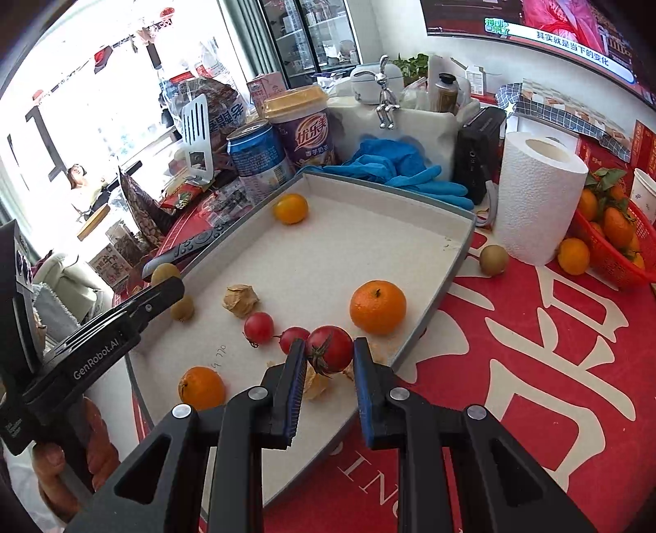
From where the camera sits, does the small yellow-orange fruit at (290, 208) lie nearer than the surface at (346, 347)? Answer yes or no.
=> no
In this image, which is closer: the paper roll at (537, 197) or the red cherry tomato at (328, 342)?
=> the red cherry tomato
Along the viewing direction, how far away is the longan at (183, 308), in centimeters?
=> roughly 21.2 centimeters
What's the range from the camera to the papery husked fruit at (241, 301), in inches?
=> roughly 7.6 inches
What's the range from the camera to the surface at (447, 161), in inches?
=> roughly 8.7 inches
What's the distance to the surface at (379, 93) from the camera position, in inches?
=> roughly 8.3 inches
